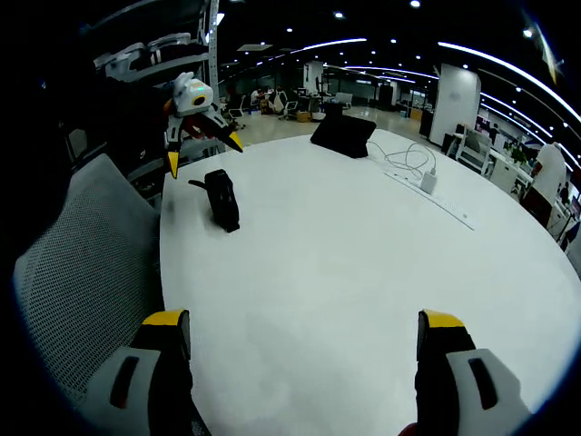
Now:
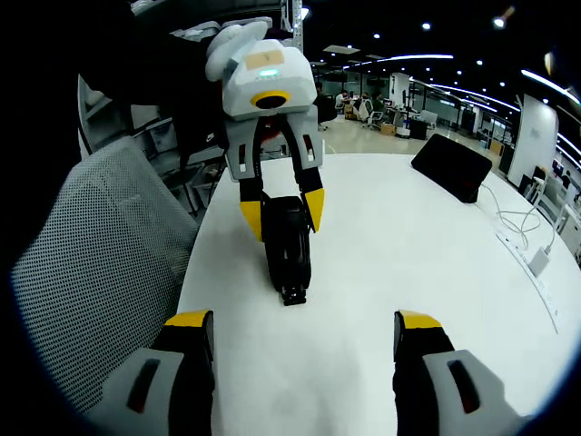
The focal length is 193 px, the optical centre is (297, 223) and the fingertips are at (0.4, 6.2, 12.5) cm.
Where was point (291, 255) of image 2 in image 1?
[225, 197]
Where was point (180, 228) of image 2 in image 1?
[147, 217]
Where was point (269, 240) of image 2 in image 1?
[210, 192]
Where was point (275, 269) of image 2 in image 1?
[216, 208]
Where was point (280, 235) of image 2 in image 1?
[216, 187]
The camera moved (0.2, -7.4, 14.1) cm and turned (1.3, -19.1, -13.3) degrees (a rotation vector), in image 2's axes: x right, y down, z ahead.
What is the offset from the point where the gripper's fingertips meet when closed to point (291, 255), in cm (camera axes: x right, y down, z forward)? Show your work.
In image 1: (225, 197)
Lens distortion: small
With the camera's turn undone = (225, 197) rotated by (-1.3, 19.1, 13.3) degrees = (299, 195)
Shift in y = 195 - 255 = -60 px
Pixels from centre = 195 - 223 = -28 px
Depth = (focal length × move down - pixels from centre × move ahead) / shift = (193 × (-7.4) - (-28) × 14.1) / (-60) = (-1428.2 - (-394.8)) / (-60) = -1033.4 / (-60) = 17.2 cm
Right of the camera = (x - centre x) × depth / focal length = (291 - 297) × 17.2 / 193 = -0.5 cm
Down from the camera = (y - centre y) × depth / focal length = (255 - 223) × 17.2 / 193 = 2.9 cm
From the fingertips = (right, down, depth) - fingertips = (-0.5, 2.9, 17.2) - (0.4, 6.2, 12.5) = (-0.9, -3.3, 4.7) cm
Would closing now pinch that exact spot? no
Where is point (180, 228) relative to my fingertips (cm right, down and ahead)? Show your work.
In image 1: (147, 217)
Lens distortion: too large to triangulate
Estimated depth ≈ 26.7 cm
Right of the camera ≈ -18.6 cm
Down from the camera ≈ 0.8 cm
From the fingertips = (right, down, depth) - fingertips = (-18.6, 0.8, 26.7) - (0.4, 6.2, 12.5) = (-19.0, -5.4, 14.2) cm
Would closing now pinch that exact spot? no
